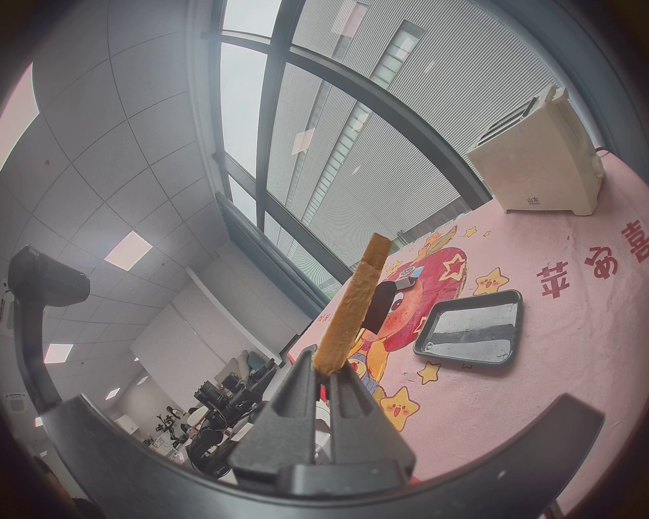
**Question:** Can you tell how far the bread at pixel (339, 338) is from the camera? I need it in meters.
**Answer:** 0.065

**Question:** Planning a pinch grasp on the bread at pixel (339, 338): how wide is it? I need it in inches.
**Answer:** 0.5

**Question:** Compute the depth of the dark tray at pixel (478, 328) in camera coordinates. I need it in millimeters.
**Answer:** 180

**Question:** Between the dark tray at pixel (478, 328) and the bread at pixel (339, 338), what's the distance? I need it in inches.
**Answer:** 9.5

